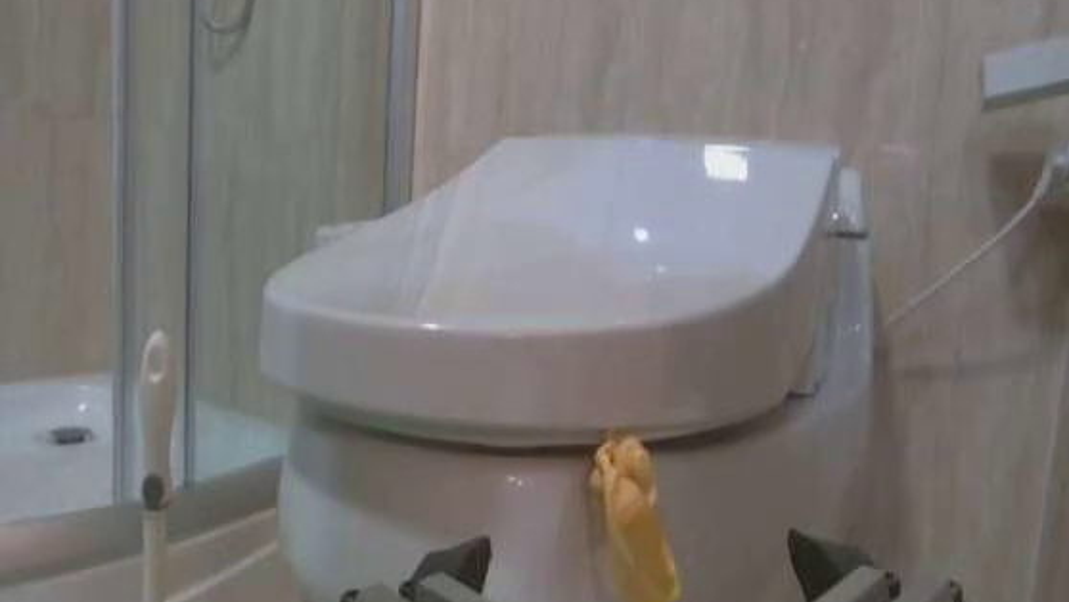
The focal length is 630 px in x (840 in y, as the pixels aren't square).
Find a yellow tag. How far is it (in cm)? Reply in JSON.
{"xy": [633, 518], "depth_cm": 30.5}
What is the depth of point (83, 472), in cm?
75.2
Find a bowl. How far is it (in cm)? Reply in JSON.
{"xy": [539, 518], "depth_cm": 31.5}
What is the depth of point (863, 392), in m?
0.693
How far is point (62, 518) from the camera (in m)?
0.721
